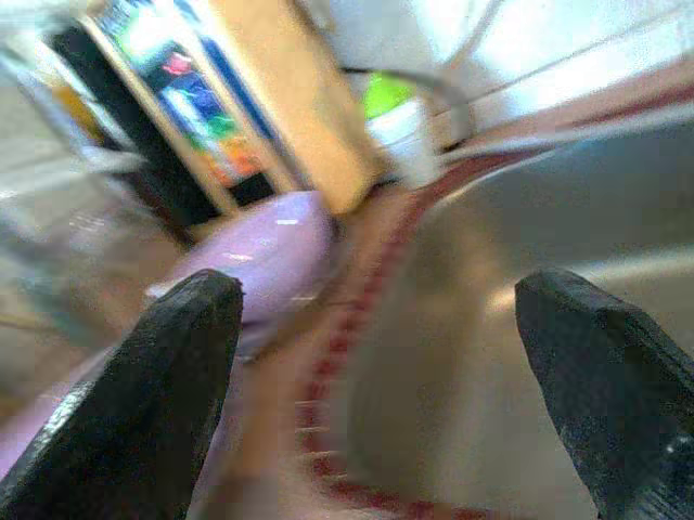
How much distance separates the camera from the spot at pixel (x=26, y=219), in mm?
394 millimetres
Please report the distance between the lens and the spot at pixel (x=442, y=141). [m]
0.476 metres
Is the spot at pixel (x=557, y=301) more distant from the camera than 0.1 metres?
No
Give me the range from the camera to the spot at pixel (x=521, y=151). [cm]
39.7 centimetres
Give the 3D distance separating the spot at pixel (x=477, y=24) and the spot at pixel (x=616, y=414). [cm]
44.2 centimetres
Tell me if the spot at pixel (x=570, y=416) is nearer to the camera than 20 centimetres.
Yes
